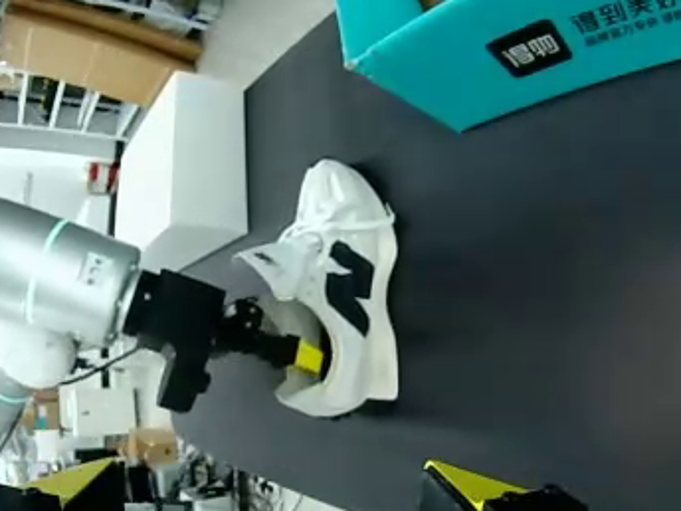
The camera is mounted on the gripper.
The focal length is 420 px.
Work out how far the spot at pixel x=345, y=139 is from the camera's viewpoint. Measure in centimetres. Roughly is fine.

around 54 centimetres

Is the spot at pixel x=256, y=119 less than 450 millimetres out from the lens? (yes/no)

no

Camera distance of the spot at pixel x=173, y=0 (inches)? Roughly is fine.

around 111 inches

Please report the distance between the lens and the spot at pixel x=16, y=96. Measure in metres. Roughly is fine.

around 3.71 metres

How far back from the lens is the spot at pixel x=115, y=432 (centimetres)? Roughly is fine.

around 324 centimetres

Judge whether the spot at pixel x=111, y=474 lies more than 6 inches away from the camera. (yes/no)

no

